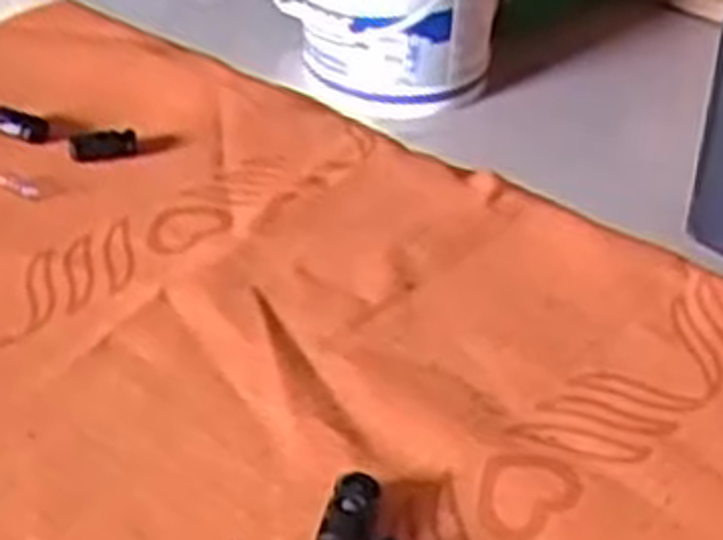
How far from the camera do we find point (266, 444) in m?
0.430

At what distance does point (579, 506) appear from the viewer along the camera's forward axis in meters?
0.411

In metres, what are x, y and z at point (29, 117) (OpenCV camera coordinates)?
(-0.139, -0.064, 0.584)

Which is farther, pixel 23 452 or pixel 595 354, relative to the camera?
pixel 595 354

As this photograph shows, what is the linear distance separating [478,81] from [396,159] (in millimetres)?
1132

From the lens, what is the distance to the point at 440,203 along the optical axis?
53.1 cm

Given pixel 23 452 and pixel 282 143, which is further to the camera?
pixel 282 143

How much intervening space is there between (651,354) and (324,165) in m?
0.161

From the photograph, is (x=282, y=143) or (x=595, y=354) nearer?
(x=595, y=354)

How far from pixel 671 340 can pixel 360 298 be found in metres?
0.109

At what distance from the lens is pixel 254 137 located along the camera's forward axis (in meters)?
0.580

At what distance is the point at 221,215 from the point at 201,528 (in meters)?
0.163

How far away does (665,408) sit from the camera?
1.474ft

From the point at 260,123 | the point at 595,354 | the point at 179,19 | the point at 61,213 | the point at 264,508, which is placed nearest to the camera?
the point at 264,508

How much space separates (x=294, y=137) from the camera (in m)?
0.584

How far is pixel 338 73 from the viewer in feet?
5.272

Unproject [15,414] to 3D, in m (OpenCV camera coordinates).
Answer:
(-0.107, 0.044, 0.438)

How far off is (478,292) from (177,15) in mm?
1465

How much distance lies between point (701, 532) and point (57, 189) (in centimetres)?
27.7

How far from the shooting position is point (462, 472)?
42.2 cm

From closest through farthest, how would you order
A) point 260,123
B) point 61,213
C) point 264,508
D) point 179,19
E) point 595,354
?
1. point 264,508
2. point 595,354
3. point 61,213
4. point 260,123
5. point 179,19

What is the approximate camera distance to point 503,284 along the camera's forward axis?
0.499 metres

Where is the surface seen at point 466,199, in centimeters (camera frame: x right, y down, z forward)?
(4.1, -2.7, 53.3)
